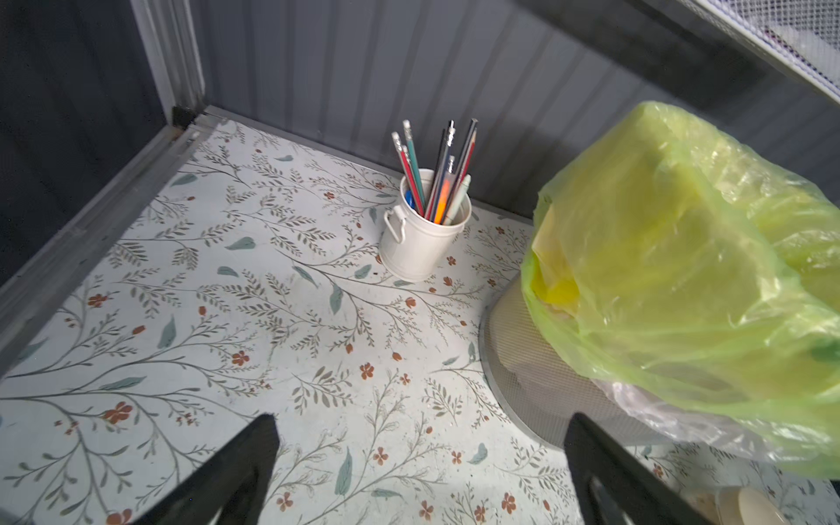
The lateral move that lines the hand up with the yellow-green bag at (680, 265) is 0.146 m to the right.
The axial distance from the jaws to the yellow-green bag is 0.083 m.
To be aimed dead at the yellow-green bag, I should move in my camera view up.
